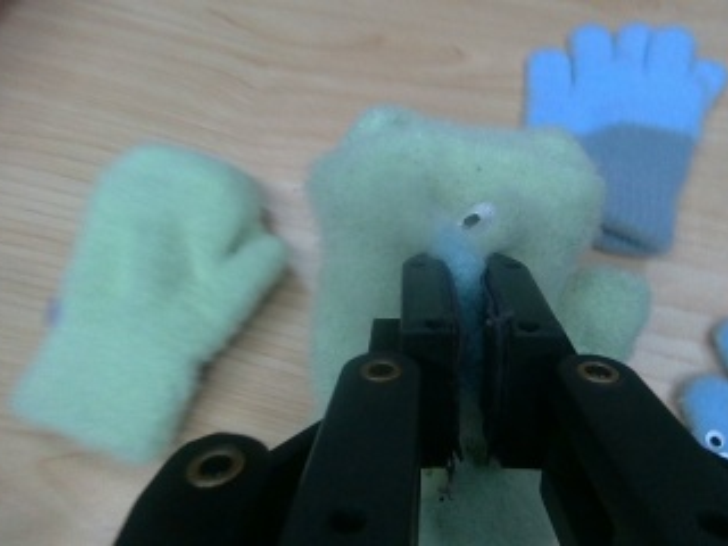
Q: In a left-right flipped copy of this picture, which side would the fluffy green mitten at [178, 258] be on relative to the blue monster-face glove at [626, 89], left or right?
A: Right.
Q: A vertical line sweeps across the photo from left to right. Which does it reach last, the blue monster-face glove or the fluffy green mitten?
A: The blue monster-face glove.
